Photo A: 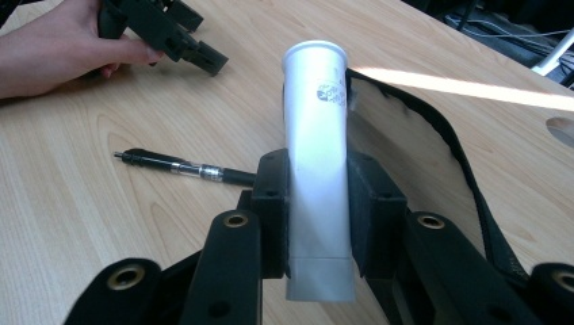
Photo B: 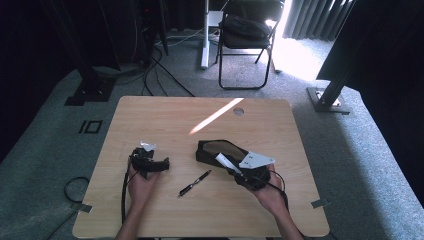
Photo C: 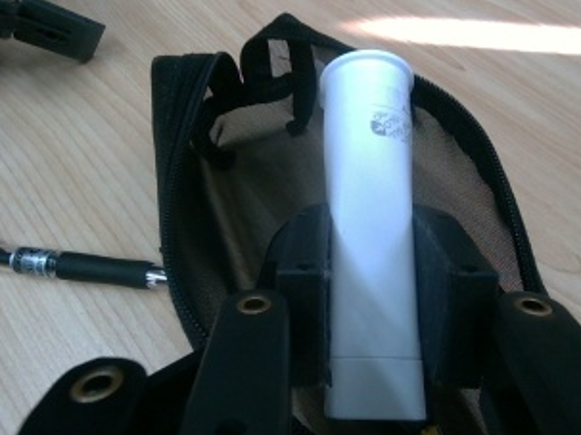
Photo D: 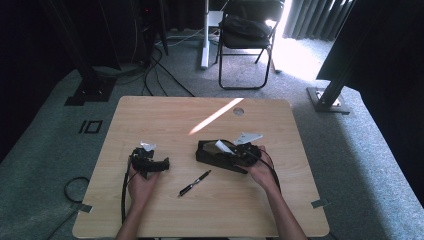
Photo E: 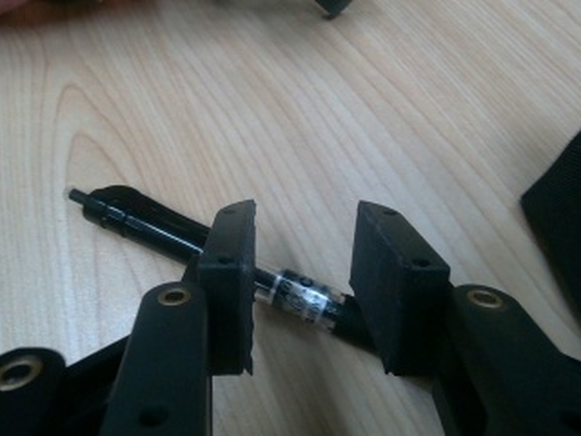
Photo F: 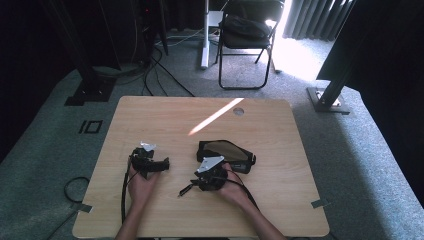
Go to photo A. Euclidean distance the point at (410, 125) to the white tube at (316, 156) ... 0.161 m
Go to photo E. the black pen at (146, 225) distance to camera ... 0.120 m
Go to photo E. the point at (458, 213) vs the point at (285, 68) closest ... the point at (458, 213)
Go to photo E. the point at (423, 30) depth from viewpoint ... 0.180 m
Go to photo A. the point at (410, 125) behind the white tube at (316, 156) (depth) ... 0.132 m
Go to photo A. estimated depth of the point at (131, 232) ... 0.213 m
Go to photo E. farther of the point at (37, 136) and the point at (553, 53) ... the point at (553, 53)
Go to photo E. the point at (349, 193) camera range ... 0.138 m
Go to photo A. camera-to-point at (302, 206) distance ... 0.094 m
